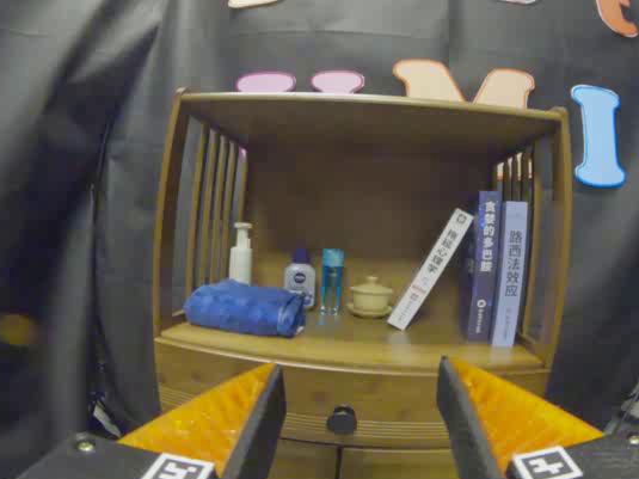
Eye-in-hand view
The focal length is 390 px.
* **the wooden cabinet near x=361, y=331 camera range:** 62.6 centimeters
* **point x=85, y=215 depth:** 80.5 centimeters
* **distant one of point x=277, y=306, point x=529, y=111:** point x=277, y=306
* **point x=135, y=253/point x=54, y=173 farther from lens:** point x=135, y=253
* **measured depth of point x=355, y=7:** 83.9 centimeters
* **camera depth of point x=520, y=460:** 6.7 centimeters
